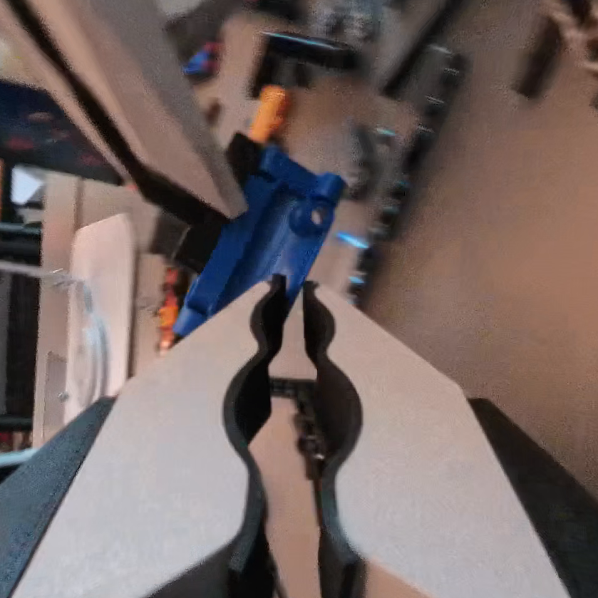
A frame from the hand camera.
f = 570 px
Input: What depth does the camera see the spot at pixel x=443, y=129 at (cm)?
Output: about 16.5 cm
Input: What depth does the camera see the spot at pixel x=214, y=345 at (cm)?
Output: about 10.8 cm
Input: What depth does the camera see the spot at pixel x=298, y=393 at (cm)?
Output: about 20.0 cm
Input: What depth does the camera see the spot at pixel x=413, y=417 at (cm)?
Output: about 9.0 cm
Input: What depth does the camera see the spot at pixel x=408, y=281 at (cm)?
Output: about 17.1 cm
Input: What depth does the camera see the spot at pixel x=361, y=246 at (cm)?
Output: about 18.0 cm
